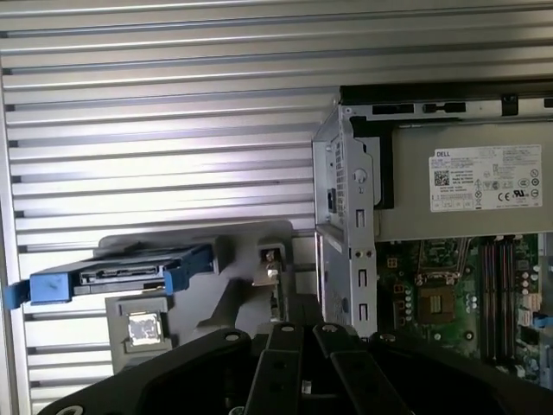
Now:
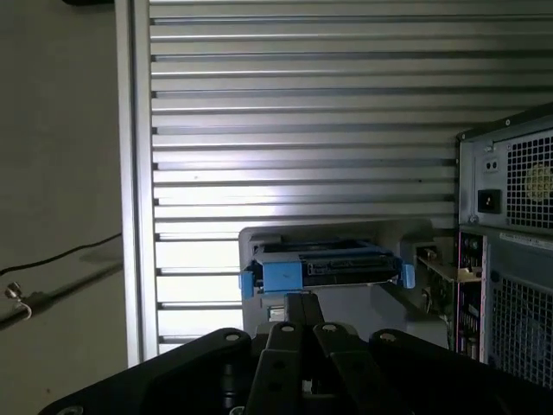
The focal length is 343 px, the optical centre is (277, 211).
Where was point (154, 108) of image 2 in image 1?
[9, 122]
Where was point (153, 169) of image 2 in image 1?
[13, 182]
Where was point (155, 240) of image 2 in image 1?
[19, 252]
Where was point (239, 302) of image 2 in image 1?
[104, 310]
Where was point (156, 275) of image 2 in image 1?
hidden
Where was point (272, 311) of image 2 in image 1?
[131, 318]
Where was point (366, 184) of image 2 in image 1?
[223, 188]
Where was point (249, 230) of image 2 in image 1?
[108, 238]
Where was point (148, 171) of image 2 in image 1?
[7, 183]
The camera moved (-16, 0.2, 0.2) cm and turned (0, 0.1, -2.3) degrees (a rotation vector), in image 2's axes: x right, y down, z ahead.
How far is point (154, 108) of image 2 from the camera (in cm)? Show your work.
In image 1: (9, 122)
Lens distortion: small
Corrected for the turn = (9, 122) rotated by (0, -0.1, 2.3) degrees = (12, 111)
Disparity in x = 12 - 154 = -142 px
Pixels from centre = 12 - 277 = -265 px
Depth = (focal length · move right - pixels from centre · move ahead) / disparity = (343 · (-16) - (-265) · 0.2) / (-142) = (-5488 - (-53)) / (-142) = -5435 / (-142) = 38.3 cm
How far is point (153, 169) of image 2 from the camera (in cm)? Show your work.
In image 1: (13, 182)
Lens distortion: small
Corrected for the turn = (13, 182) rotated by (0, -0.1, 2.3) degrees = (13, 171)
Disparity in x = 13 - 153 = -140 px
Pixels from centre = 13 - 277 = -264 px
Depth = (focal length · move right - pixels from centre · move ahead) / disparity = (343 · (-16) - (-264) · 0.2) / (-140) = (-5488 - (-52.8)) / (-140) = -5435.2 / (-140) = 38.8 cm
